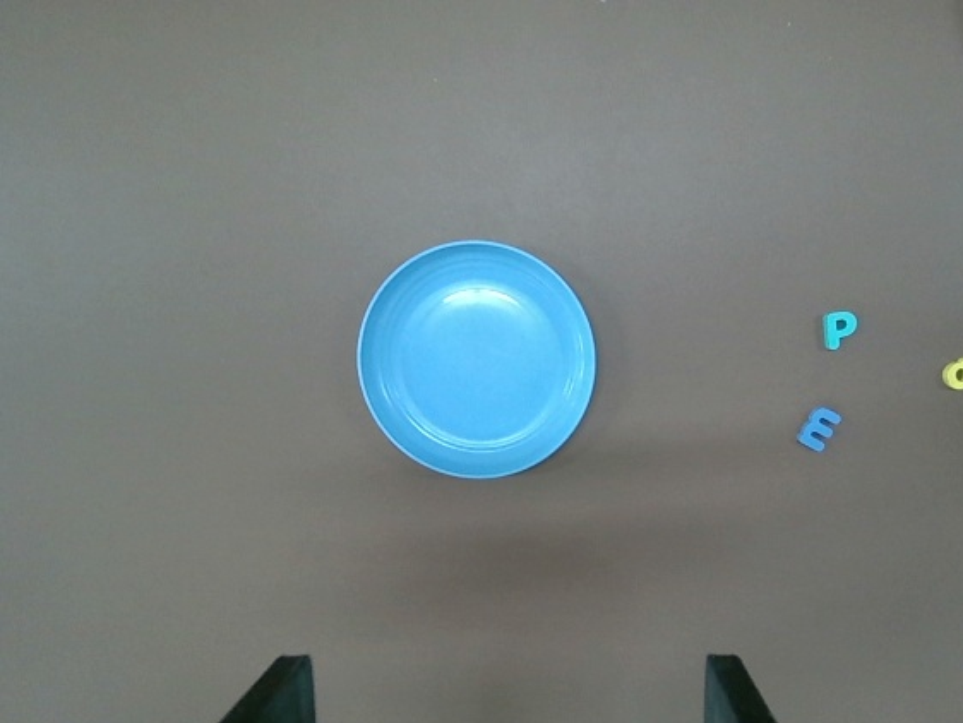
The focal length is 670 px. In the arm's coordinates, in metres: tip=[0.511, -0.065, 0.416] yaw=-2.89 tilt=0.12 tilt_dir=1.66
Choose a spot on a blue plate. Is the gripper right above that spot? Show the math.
Blue plate: at (473, 341)
Where the gripper would land: (550, 389)
Offset right in the picture ≈ -0.065 m
Offset up in the picture ≈ 0.043 m
Picture right, in the arm's axes = (cos(yaw), sin(yaw)) = (cos(-2.89), sin(-2.89)) = (-0.969, -0.249)
Picture up, in the arm's axes = (-sin(yaw), cos(yaw)) = (0.249, -0.969)
Move = offset right × picture right + offset up × picture up = -0.065 × (-0.969, -0.249) + 0.043 × (0.249, -0.969) = (0.074, -0.025) m
New position = tip + move = (0.511, -0.065) + (0.074, -0.025) = (0.585, -0.090) m
Distance to move = √(0.074² + (-0.025)²) = 0.078 m
Lined up (within 0.02 m)? 0.078 ≥ 0.02, so no
